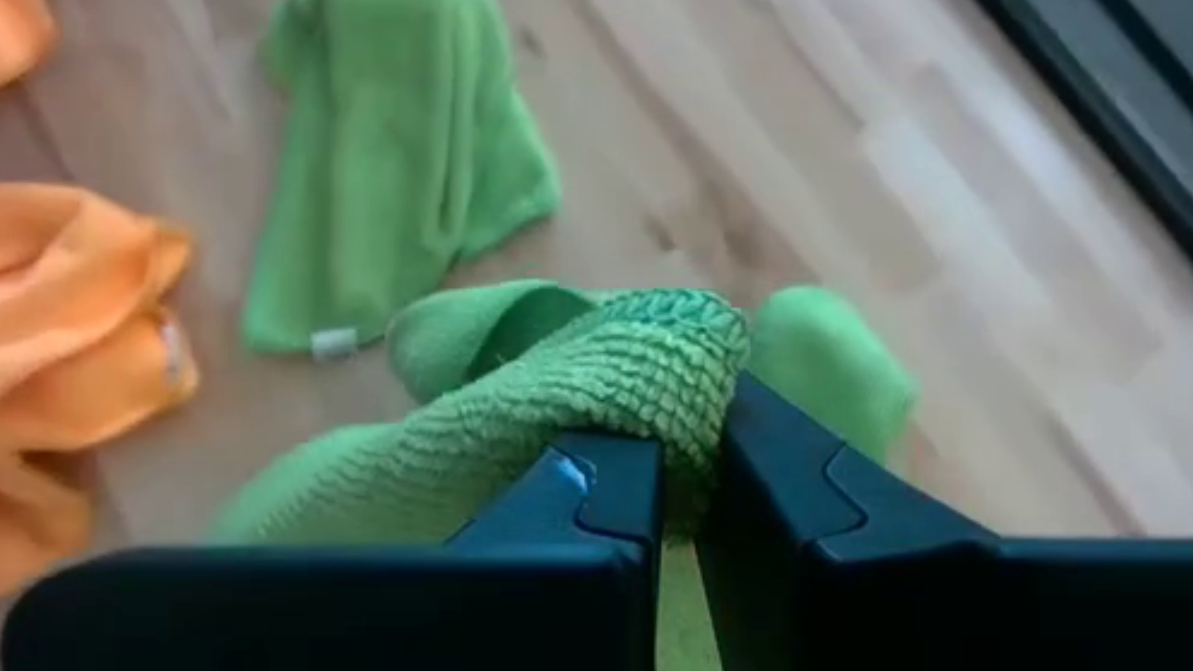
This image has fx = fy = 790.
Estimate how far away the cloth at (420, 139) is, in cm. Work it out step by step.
True size ~ 14.2 cm
Edges: (286, 130), (545, 149)
Size in pixels = sqrt((545 - 286)**2 + (149 - 130)**2) = 260 px
Depth = focal length * true size / size in pixels = 790 * 14.2 / 260 = 43.1 cm
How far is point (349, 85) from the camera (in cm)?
42.3
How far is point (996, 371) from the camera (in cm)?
44.7
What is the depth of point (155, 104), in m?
0.438
